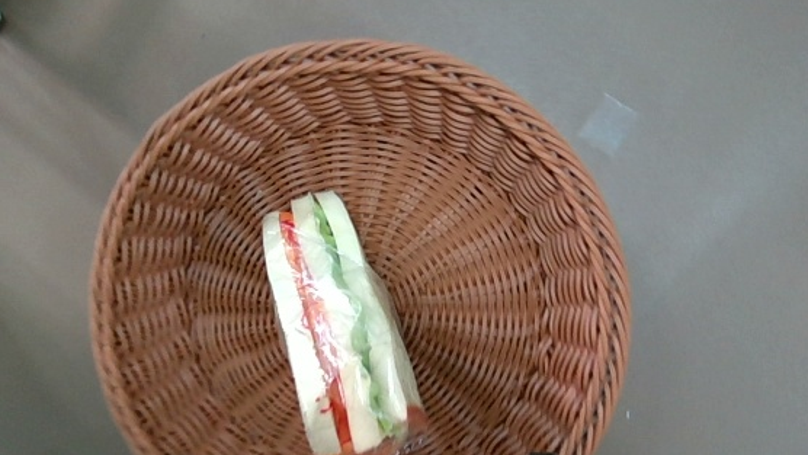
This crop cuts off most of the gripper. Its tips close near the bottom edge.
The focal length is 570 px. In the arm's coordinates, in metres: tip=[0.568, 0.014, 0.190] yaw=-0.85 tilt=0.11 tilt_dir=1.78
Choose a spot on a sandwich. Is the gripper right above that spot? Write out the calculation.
Sandwich: pixel (339, 336)
Going straight down, the gripper lands at: (390, 350)
Offset right in the image ≈ -0.024 m
Offset up in the image ≈ 0.006 m
Image right, in the arm's axes = (cos(yaw), sin(yaw)) = (cos(-0.85), sin(-0.85)) = (0.660, -0.751)
Image up, in the arm's axes = (-sin(yaw), cos(yaw)) = (0.751, 0.660)
Move = offset right * image right + offset up * image up = -0.024 * (0.660, -0.751) + 0.006 * (0.751, 0.660) = (-0.011, 0.022) m
Goal = tip + move = (0.568, 0.014) + (-0.011, 0.022) = (0.557, 0.036) m
Distance to move = sqrt((-0.011)^2 + 0.022^2) = 0.025 m
Lined up (within 0.02 m)? 0.025 >= 0.02, so no
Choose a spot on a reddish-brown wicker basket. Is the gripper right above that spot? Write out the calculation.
Reddish-brown wicker basket: pixel (512, 278)
Going straight down, the gripper lands at: (390, 350)
Offset right in the image ≈ 0.063 m
Offset up in the image ≈ 0.020 m
Image right, in the arm's axes = (cos(yaw), sin(yaw)) = (cos(-0.85), sin(-0.85)) = (0.660, -0.751)
Image up, in the arm's axes = (-sin(yaw), cos(yaw)) = (0.751, 0.660)
Move = offset right * image right + offset up * image up = 0.063 * (0.660, -0.751) + 0.020 * (0.751, 0.660) = (0.057, -0.034) m
Goal = tip + move = (0.568, 0.014) + (0.057, -0.034) = (0.625, -0.020) m
Distance to move = sqrt(0.057^2 + (-0.034)^2) = 0.066 m
Lined up (within 0.02 m)? 0.066 >= 0.02, so no
